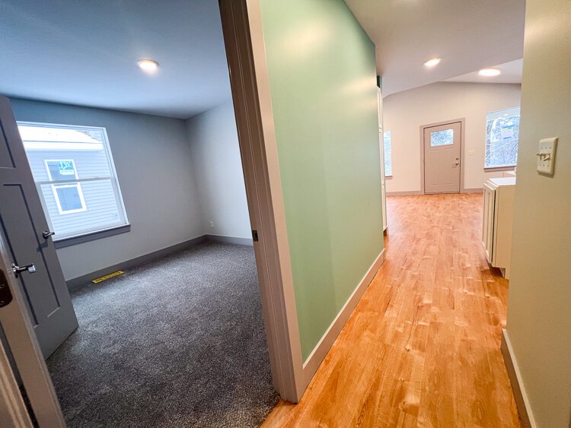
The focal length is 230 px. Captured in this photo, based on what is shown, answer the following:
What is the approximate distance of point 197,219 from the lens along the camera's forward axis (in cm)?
463

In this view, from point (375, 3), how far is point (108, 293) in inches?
156

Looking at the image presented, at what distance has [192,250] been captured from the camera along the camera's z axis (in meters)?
4.25

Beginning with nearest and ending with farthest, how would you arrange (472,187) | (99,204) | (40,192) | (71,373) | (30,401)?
(30,401), (71,373), (40,192), (99,204), (472,187)

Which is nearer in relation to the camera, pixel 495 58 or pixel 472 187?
pixel 495 58

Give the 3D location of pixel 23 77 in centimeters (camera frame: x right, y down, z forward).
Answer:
(-247, -128, 219)

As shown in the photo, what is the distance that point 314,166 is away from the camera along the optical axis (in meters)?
1.36

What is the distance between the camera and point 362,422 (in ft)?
3.47

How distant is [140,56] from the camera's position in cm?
210

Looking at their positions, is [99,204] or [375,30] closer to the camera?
[375,30]

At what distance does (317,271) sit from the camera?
139 cm

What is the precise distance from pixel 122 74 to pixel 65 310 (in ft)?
7.57

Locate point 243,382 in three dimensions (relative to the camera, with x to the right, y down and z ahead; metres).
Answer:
(-0.24, 0.97, 1.34)

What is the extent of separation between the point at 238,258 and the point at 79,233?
217 cm

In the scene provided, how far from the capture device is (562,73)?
0.69 meters

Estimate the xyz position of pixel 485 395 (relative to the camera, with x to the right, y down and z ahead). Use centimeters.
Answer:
(95, 87, 111)

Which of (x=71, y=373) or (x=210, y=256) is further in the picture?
(x=210, y=256)

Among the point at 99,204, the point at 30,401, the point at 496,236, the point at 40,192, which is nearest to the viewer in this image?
the point at 30,401

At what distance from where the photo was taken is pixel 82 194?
3242 mm

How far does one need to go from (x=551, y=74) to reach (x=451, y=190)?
688cm

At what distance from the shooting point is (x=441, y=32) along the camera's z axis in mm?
2355

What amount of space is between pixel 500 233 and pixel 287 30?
232 centimetres

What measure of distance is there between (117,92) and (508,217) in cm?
426
